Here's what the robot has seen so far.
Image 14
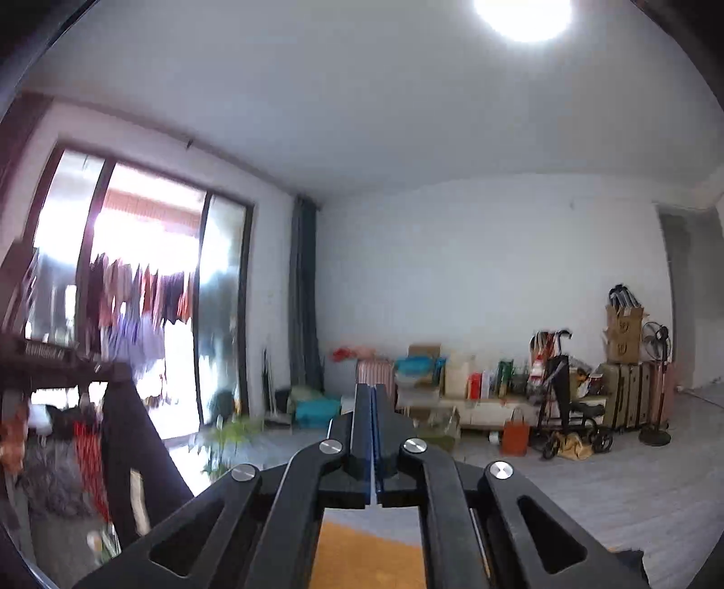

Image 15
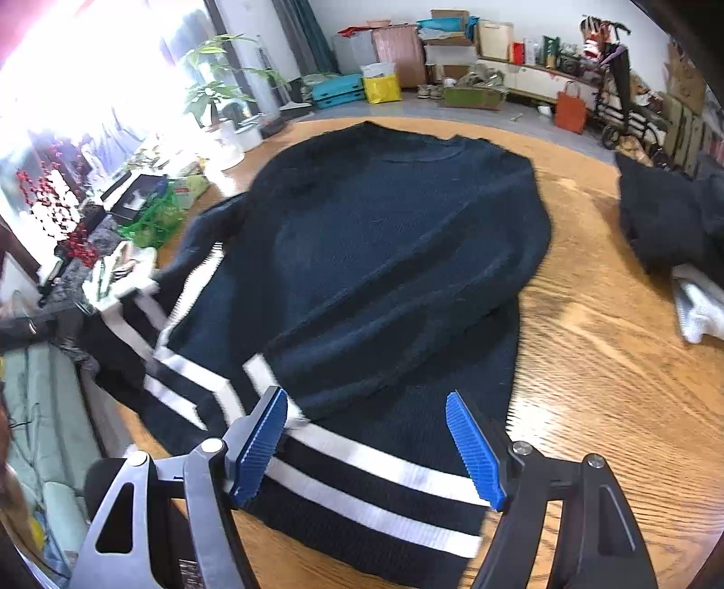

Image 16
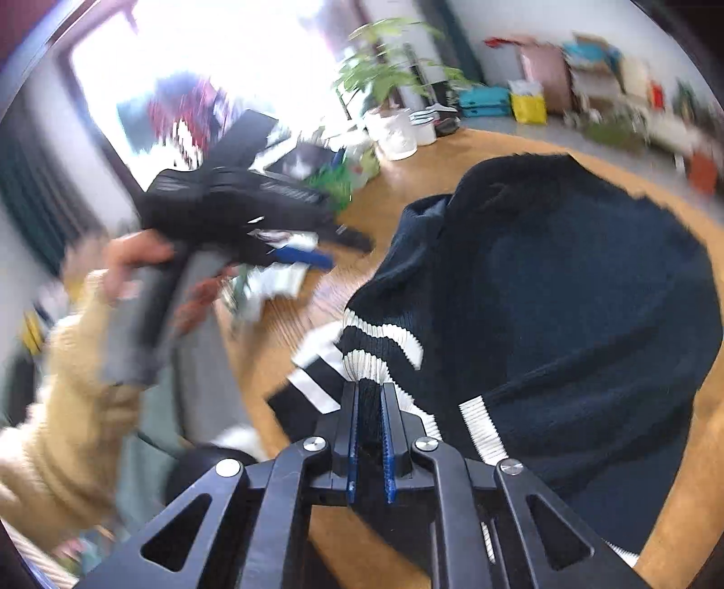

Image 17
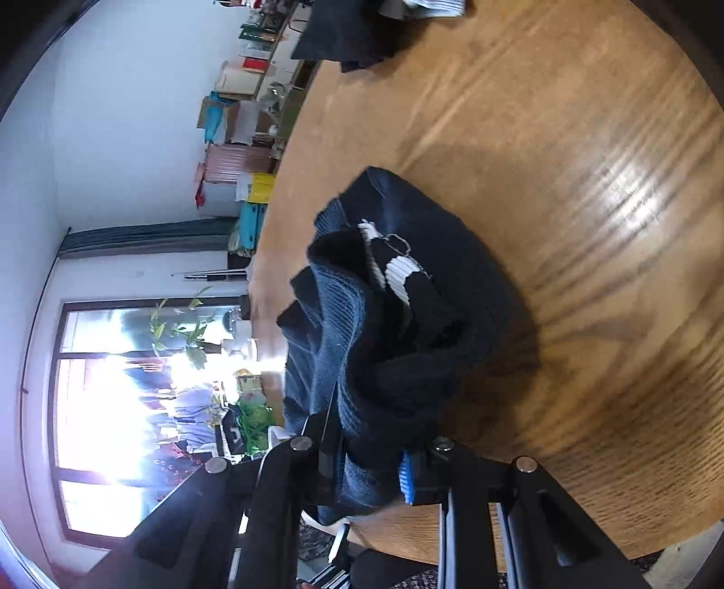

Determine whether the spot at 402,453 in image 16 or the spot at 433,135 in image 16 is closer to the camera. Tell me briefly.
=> Should be the spot at 402,453 in image 16.
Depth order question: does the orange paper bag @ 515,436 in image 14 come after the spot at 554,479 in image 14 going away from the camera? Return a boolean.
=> True
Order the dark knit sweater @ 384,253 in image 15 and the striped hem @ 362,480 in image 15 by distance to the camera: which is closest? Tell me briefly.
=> The striped hem, it seems.
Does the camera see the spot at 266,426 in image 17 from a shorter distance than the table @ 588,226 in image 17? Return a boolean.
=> False
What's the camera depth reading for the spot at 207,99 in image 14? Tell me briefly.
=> The depth is 4.3ft.
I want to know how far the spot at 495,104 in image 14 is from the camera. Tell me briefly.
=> It's roughly 4.7ft from the lens.
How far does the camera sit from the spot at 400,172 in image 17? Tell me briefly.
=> Somewhere near 0.7ft.
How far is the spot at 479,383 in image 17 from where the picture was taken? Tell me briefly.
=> Its depth is about 0.5ft.
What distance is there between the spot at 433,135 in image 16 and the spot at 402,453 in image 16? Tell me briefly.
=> They're about 2.1ft apart.
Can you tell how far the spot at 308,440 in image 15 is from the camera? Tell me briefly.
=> I'd estimate 0.6ft.
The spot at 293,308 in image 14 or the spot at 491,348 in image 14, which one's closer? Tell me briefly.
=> The spot at 491,348 in image 14, I think.
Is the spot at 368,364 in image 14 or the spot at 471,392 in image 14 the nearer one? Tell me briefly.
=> I'd say the spot at 471,392 in image 14.
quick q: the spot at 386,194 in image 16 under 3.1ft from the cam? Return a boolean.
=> True
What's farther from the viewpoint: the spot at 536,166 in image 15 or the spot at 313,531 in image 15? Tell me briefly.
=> The spot at 536,166 in image 15 is further away.
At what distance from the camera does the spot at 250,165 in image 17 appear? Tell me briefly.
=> 6.7ft or so.
